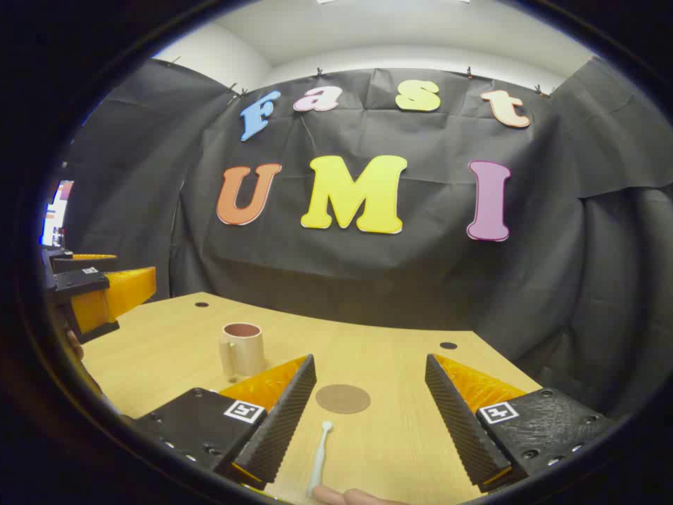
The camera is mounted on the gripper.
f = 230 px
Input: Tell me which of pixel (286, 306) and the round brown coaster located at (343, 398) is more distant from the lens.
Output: Pixel (286, 306) is more distant.
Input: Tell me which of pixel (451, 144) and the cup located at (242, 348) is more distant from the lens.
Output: Pixel (451, 144) is more distant.
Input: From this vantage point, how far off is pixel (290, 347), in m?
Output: It's roughly 0.53 meters from the lens.
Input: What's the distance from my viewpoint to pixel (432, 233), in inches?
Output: Pixel (432, 233) sits about 26 inches away.
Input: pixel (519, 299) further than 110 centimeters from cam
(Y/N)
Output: N
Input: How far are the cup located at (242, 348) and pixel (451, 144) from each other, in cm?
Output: I'd say 92 centimeters.
